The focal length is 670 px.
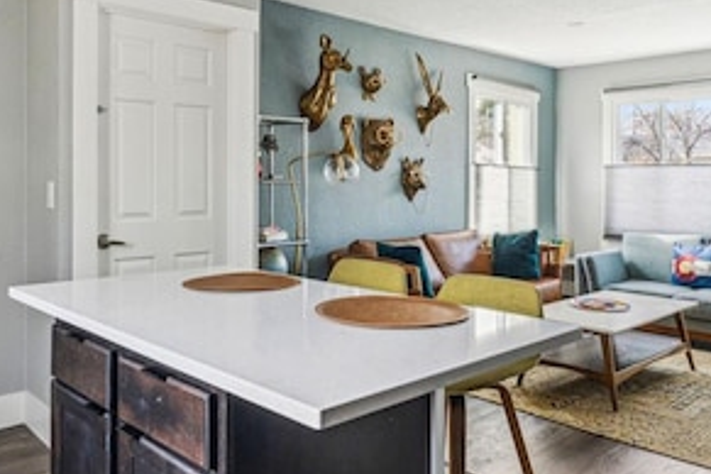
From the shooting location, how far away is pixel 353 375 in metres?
1.20

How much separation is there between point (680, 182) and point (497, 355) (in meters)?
5.78

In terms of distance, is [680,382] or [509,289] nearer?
[509,289]

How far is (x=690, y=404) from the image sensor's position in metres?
3.71

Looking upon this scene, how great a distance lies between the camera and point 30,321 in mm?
3358

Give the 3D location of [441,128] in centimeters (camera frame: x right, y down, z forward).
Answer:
(75, -97, 586)

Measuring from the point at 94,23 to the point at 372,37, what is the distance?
2.61 meters

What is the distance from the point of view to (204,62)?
3.58m

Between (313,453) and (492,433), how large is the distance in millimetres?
2115

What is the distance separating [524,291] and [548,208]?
211 inches

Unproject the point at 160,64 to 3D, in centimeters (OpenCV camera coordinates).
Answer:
(-101, -90, 339)

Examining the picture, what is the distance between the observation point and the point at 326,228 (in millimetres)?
4955

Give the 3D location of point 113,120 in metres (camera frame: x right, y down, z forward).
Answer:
(-1.19, -0.58, 3.22)

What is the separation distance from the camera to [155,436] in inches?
58.3

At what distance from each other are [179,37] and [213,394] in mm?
2630

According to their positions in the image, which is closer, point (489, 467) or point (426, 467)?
point (426, 467)

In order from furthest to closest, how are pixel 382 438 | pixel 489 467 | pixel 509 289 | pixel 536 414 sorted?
pixel 536 414
pixel 489 467
pixel 509 289
pixel 382 438

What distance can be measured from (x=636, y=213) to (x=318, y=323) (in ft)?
19.0

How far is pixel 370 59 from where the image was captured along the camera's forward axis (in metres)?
5.18

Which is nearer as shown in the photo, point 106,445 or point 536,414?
point 106,445

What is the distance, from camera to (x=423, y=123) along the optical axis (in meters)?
5.62

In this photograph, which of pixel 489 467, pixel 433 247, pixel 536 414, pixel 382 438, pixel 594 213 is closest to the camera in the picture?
pixel 382 438

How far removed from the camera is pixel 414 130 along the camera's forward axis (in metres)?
5.61
